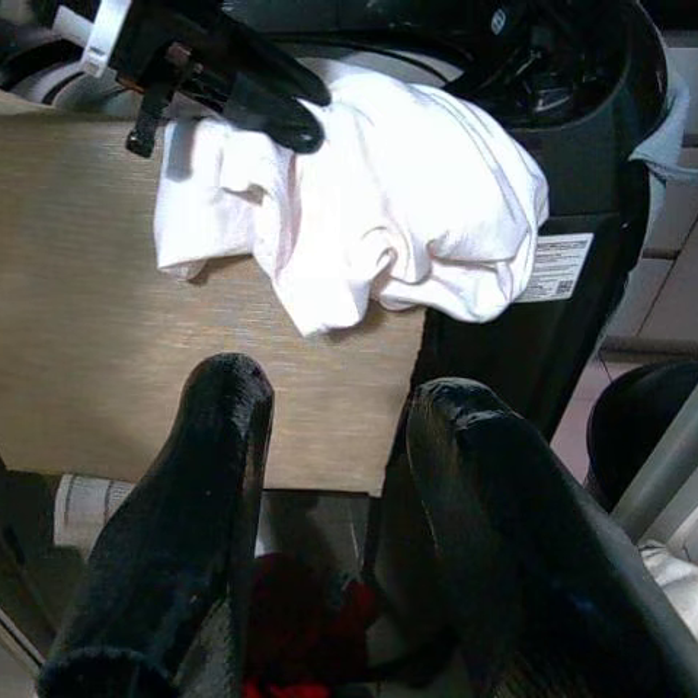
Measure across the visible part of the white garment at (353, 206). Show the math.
Physical span ≈ 19.6 cm
Edge pixels: (164, 156), (533, 255)
Span in the image = √((533 - 164)² + (255 - 156)²) = 382 px
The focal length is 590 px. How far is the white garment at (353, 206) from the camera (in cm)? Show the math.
Distance from the camera = focal length × physical span / span in the image = 590 × 19.6 / 382 = 30.3 cm
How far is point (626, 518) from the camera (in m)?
0.411
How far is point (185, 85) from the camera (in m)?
0.259
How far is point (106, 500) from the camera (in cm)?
45.5
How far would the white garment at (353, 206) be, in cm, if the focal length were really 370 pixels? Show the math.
Distance from the camera = focal length × physical span / span in the image = 370 × 19.6 / 382 = 19.0 cm
